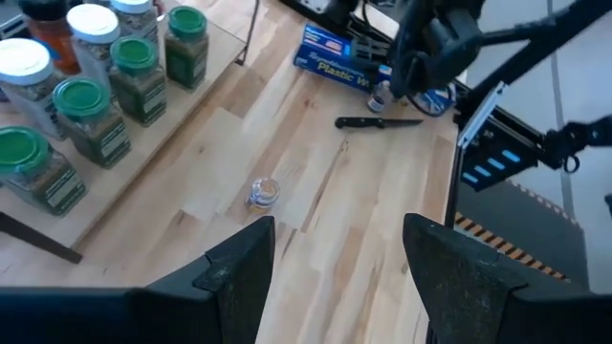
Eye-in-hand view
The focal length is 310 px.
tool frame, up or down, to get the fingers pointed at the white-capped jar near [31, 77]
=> You'd move up.
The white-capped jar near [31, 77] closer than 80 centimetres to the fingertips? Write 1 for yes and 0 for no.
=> 1
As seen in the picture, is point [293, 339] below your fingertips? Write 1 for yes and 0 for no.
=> 1.
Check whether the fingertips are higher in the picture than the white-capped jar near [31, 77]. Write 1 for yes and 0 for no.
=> 0.
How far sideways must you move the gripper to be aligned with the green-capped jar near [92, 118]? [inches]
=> Close to 8.4 inches to the left.
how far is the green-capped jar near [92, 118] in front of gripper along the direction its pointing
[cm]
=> About 19.2 centimetres along the axis.
